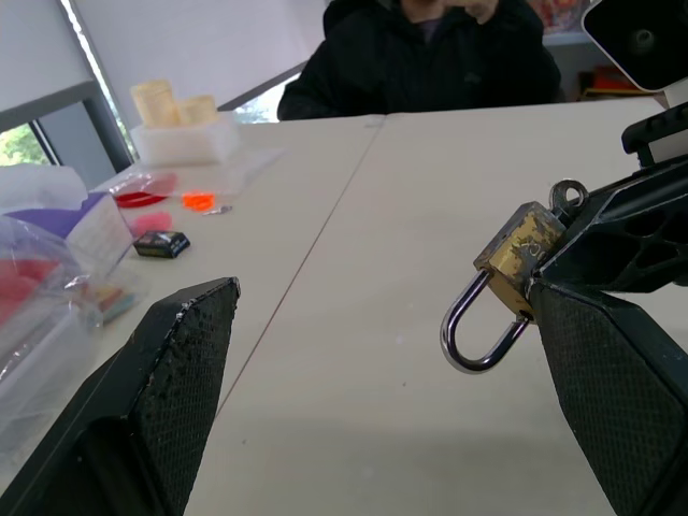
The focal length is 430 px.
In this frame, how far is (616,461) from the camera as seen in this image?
0.226 feet

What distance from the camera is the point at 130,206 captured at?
478 mm

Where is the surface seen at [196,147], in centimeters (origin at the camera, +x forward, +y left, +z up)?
(56.8, 19.8, 15.0)

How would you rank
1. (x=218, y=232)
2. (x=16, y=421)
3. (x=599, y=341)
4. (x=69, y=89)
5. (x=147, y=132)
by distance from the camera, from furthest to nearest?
(x=69, y=89) > (x=147, y=132) > (x=218, y=232) > (x=16, y=421) > (x=599, y=341)

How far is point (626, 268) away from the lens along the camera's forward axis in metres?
0.103

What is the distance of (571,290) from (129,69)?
0.987 metres

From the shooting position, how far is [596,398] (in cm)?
7.4

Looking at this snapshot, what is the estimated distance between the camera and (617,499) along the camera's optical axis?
6.8 cm

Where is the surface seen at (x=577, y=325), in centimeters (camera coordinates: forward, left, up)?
(8.0, -4.5, -1.3)

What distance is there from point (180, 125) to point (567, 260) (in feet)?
1.863

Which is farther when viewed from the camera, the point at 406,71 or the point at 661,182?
the point at 406,71

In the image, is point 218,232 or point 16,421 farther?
point 218,232

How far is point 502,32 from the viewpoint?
815 millimetres

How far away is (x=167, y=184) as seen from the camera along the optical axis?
20.40 inches

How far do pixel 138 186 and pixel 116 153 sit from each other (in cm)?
40.6

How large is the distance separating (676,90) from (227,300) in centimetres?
16.1

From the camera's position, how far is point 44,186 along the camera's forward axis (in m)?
0.340

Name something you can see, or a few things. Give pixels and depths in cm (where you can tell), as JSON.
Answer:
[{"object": "brass padlock", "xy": [518, 257], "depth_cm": 10.8}, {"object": "small ring", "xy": [569, 196]}, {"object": "silvery shackle", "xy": [478, 328]}]
